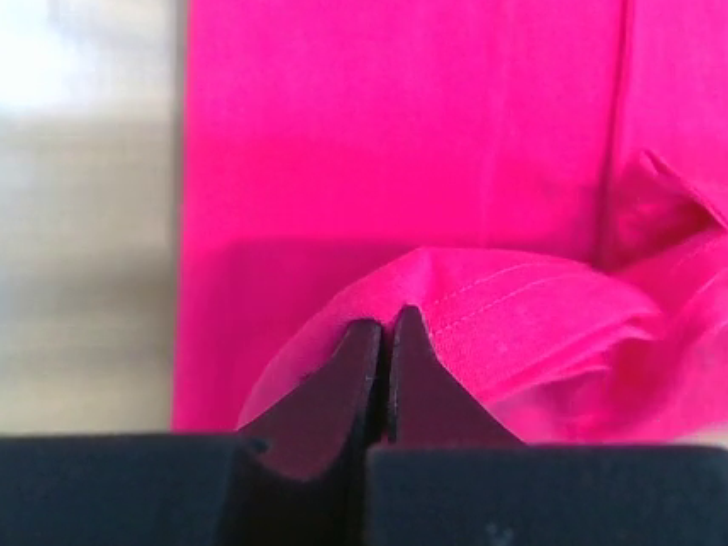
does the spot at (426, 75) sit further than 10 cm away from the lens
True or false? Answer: True
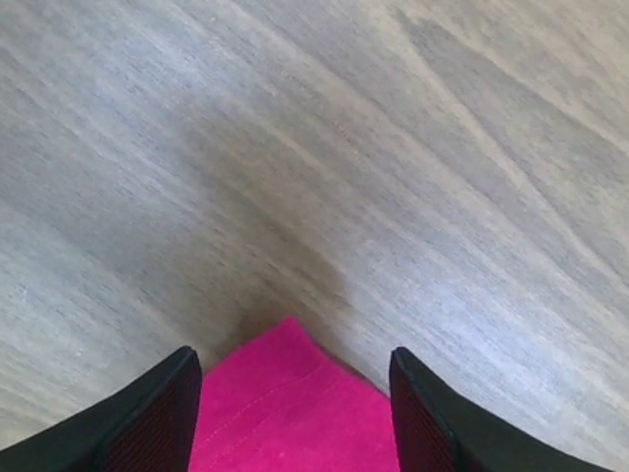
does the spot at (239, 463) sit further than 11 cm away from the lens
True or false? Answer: True
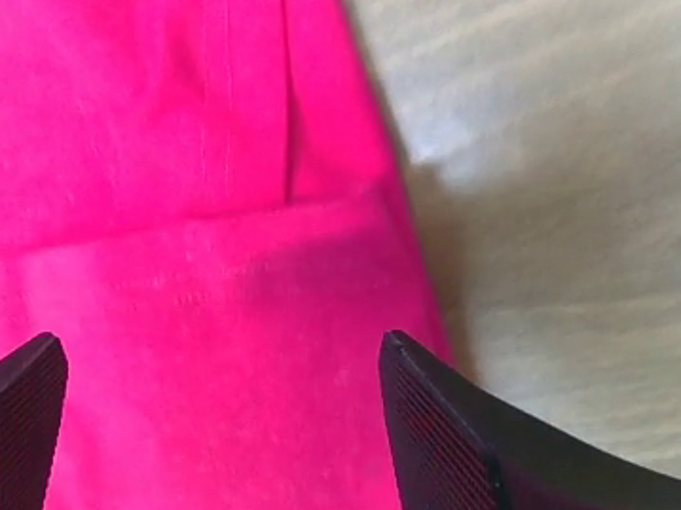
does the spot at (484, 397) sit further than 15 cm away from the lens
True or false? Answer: False
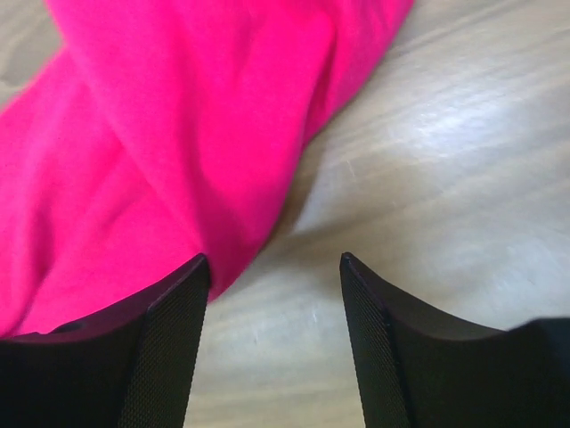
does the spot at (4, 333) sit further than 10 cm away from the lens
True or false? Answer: True
